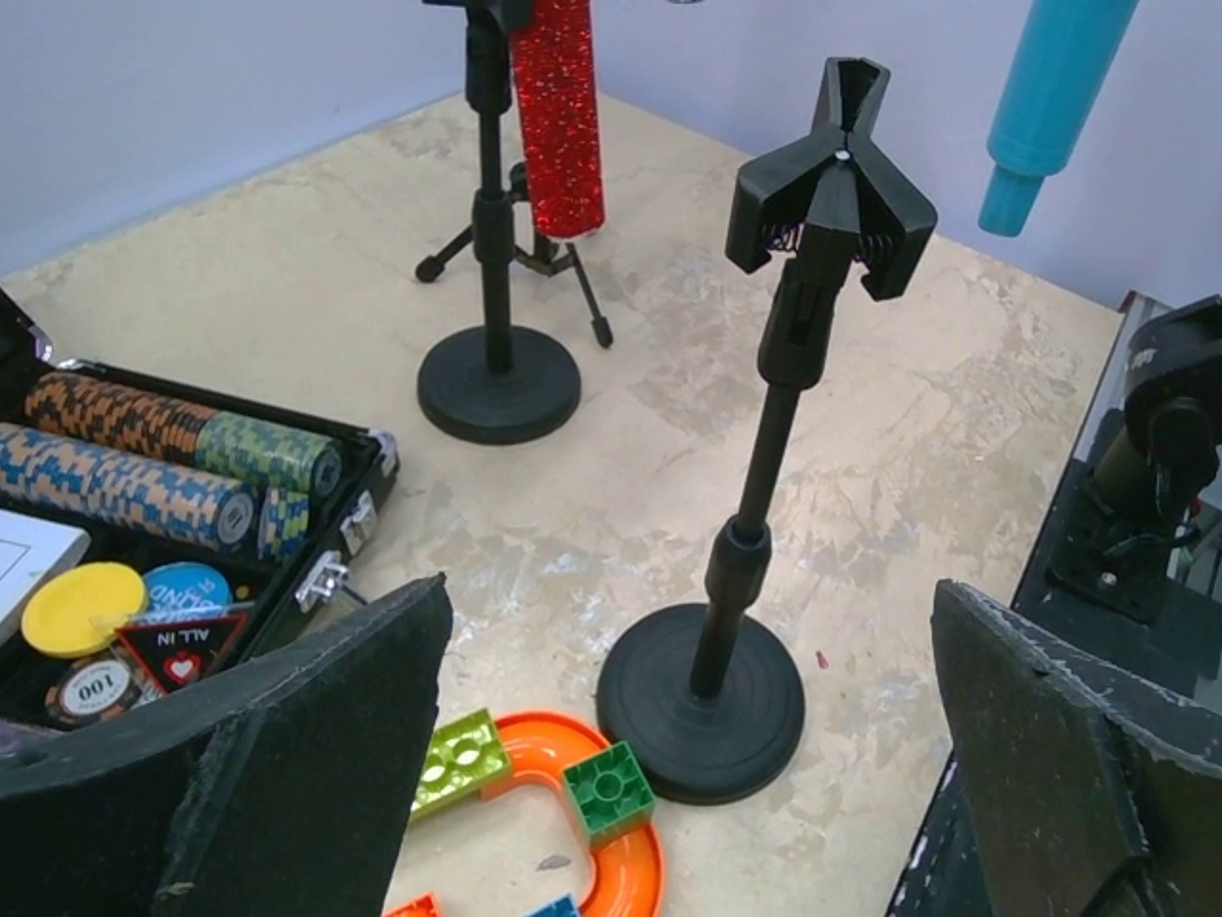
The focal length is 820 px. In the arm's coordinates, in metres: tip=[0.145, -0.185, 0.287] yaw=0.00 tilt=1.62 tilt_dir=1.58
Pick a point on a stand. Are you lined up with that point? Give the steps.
Stand: at (739, 564)
Spot straight below the gripper: below the picture
Offset right in the picture ≈ 0.031 m
Offset up in the picture ≈ 0.117 m
Picture right, in the arm's axes = (cos(yaw), sin(yaw)) = (cos(0.00), sin(0.00)) = (1.000, 0.000)
Picture up, in the arm's axes = (-sin(yaw), cos(yaw)) = (0.000, 1.000)
Move = offset right · picture right + offset up · picture up = 0.031 · (1.000, 0.000) + 0.117 · (0.000, 1.000) = (0.031, 0.117) m
Goal = tip + move = (0.145, -0.185) + (0.031, 0.117) = (0.176, -0.068) m
Length of the move = √(0.031² + 0.117²) = 0.121 m
Lined up (within 0.02 m)? 0.121 ≥ 0.02, so no
